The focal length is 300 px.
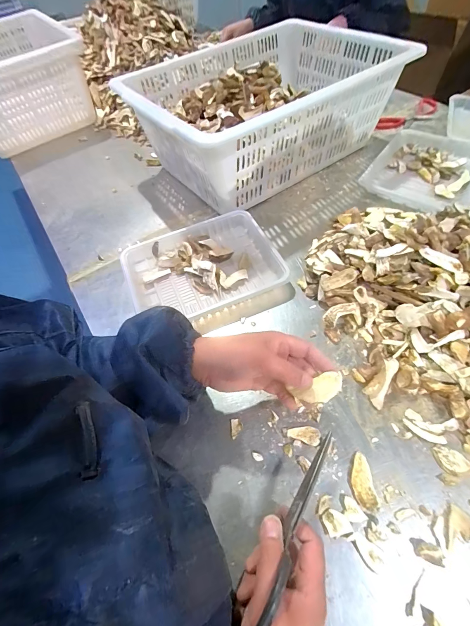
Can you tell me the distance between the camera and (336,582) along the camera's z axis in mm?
299

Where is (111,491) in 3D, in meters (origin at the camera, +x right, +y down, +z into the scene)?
(-0.081, 0.117, 0.196)

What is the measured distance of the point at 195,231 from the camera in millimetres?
578

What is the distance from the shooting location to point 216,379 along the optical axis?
326mm

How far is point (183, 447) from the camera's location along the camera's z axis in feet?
1.252

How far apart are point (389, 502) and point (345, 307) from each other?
0.251m

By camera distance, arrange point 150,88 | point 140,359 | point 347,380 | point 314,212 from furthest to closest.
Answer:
1. point 150,88
2. point 314,212
3. point 347,380
4. point 140,359

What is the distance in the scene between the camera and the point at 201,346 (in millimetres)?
327

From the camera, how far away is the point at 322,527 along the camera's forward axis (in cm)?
32.4

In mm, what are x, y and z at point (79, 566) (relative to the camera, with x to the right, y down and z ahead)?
(-83, 136, 159)

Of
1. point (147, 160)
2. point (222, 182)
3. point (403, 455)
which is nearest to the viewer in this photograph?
point (403, 455)

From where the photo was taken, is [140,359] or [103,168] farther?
[103,168]

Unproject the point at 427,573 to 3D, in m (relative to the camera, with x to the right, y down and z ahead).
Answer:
(0.192, 0.260, 0.297)

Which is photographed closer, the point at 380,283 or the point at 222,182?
the point at 380,283

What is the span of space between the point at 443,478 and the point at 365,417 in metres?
0.100

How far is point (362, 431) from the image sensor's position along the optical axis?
1.239ft

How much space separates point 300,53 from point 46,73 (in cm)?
66.5

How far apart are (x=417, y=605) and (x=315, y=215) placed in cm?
58.2

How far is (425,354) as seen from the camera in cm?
40.8

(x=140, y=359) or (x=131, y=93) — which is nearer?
(x=140, y=359)

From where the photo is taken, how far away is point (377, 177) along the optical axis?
651 millimetres

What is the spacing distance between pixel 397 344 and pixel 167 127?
0.495 m

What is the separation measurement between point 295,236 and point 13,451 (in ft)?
1.745
